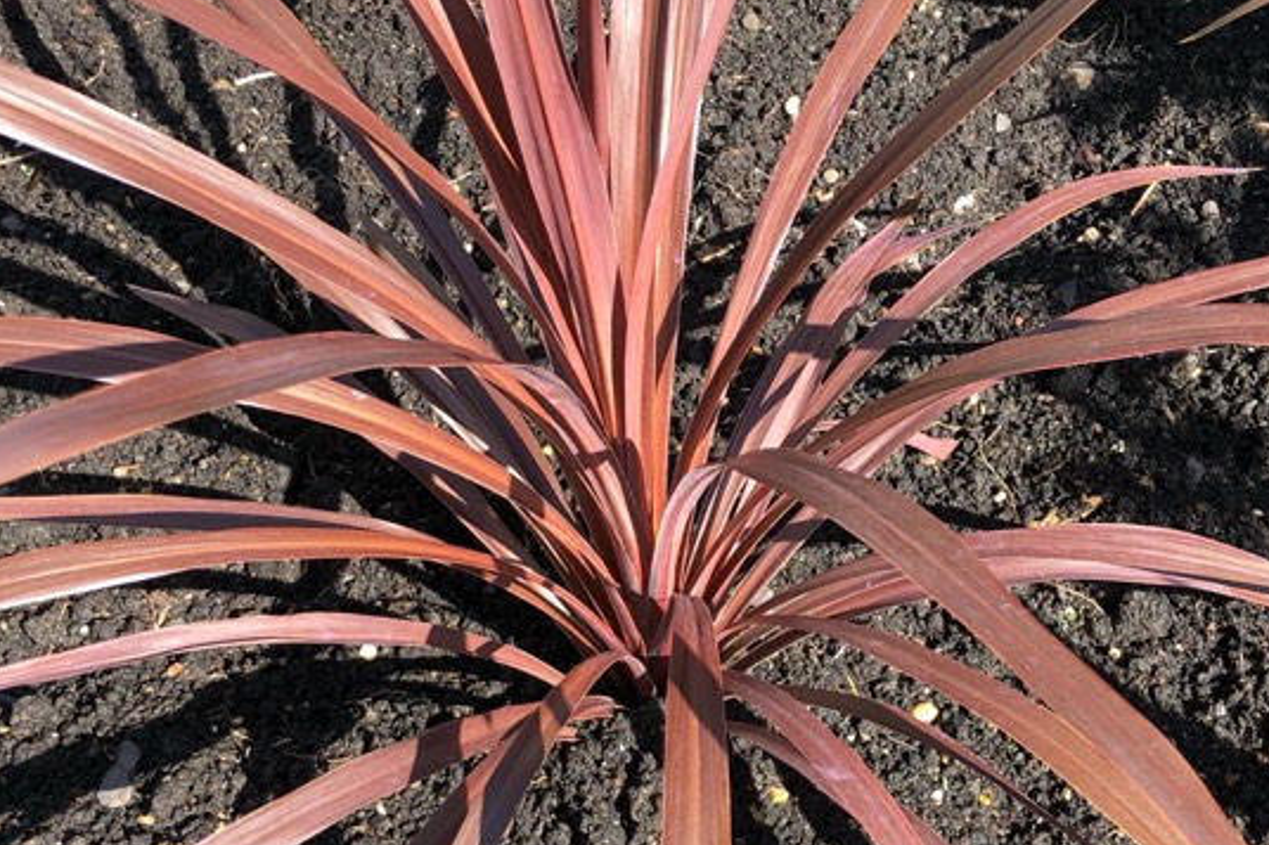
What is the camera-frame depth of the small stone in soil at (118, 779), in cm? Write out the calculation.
Opposite edges: (137, 745), (105, 809)
Physical size parallel to the image plane ≈ 6.4 cm
Size in the image = sqrt((137 - 105)^2 + (809 - 745)^2) = 72 px
Focal length ≈ 1590 px
Distance = focal length * physical size / size in the image = 1590 * 6.4 / 72 = 141.3 cm
